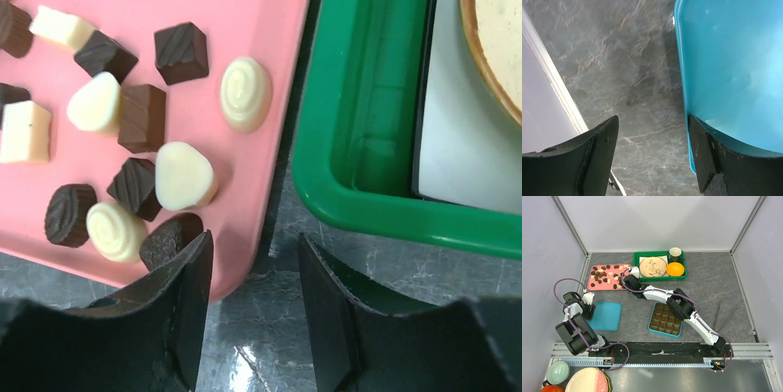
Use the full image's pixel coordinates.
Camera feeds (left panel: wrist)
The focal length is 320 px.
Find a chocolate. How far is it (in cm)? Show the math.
Location: (186, 174)
Edge pixels: (186, 143), (186, 209)
Size in pixels = 209 - 143 = 66 px
True size ~ 3.2 cm
Depth = focal length * true size / size in pixels = 320 * 3.2 / 66 = 15.5 cm
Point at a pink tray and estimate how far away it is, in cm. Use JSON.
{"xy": [269, 42], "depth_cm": 17.2}
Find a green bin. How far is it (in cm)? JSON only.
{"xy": [359, 107], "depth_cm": 15.4}
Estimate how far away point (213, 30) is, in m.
0.181
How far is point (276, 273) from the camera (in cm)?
15.6
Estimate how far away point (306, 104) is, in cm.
10.0
